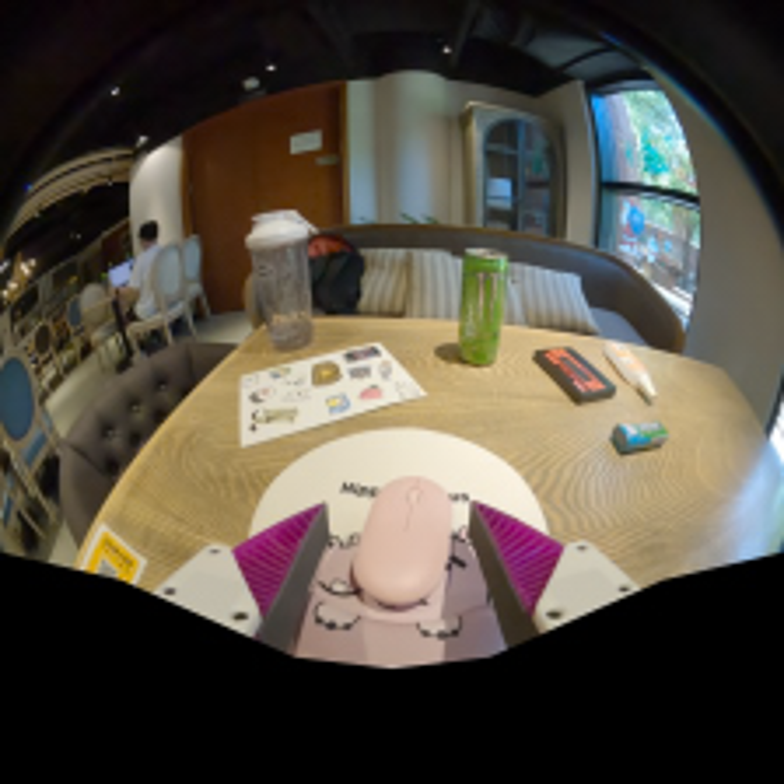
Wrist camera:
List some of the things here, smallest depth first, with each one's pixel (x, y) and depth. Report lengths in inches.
1. pink computer mouse: [404, 547], 7.0 in
2. round white placemat: [341, 474], 10.3 in
3. green beverage can: [484, 271], 13.3 in
4. clear plastic bottle: [278, 243], 14.3 in
5. black red cassette tape: [572, 372], 14.3 in
6. white sticker sheet: [320, 390], 14.7 in
7. white tube: [621, 358], 15.4 in
8. striped pillow: [554, 302], 40.9 in
9. striped pillow: [435, 278], 44.6 in
10. black backpack: [334, 267], 49.1 in
11. striped pillow: [386, 271], 50.1 in

